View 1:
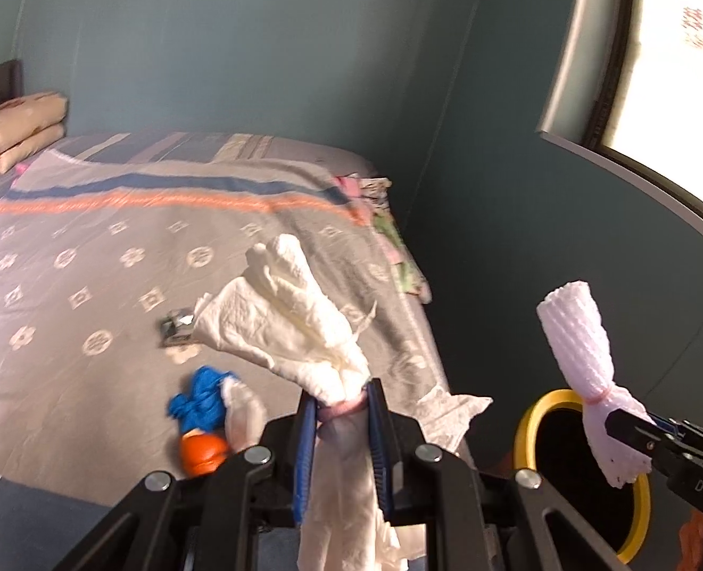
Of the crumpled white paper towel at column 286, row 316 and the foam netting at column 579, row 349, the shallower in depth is the crumpled white paper towel.
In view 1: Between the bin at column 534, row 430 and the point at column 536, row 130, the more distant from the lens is the point at column 536, row 130.
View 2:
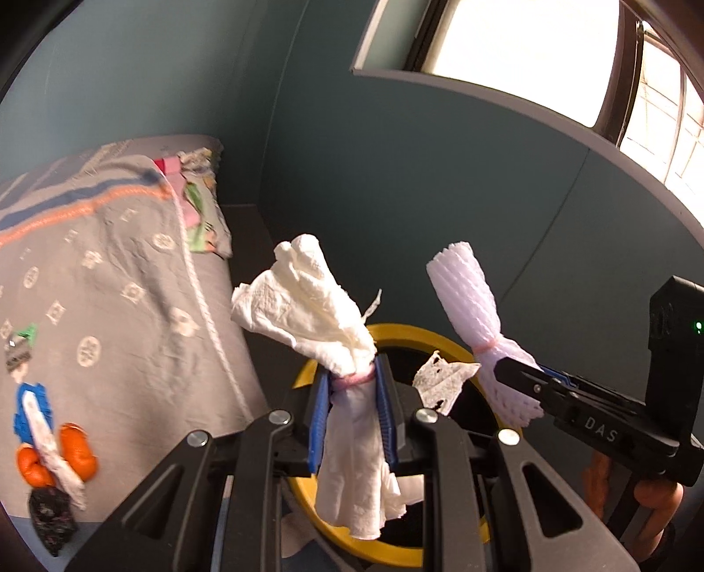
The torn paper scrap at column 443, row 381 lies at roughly 0.120 m from the camera.
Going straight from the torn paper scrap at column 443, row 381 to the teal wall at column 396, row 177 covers 0.516 m.
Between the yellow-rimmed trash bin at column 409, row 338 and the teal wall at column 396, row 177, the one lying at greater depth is the teal wall.
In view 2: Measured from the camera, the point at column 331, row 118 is 0.721 m away.
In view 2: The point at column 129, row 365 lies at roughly 0.239 m from the camera.
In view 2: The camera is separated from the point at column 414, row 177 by 0.490 m.
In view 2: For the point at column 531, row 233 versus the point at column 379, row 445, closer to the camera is the point at column 379, row 445.
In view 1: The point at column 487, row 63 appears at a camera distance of 1.056 m.
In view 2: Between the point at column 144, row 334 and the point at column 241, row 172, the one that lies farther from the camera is the point at column 241, row 172.
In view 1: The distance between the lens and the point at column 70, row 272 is 0.416 m.
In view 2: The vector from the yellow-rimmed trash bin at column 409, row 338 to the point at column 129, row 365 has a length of 0.354 m.
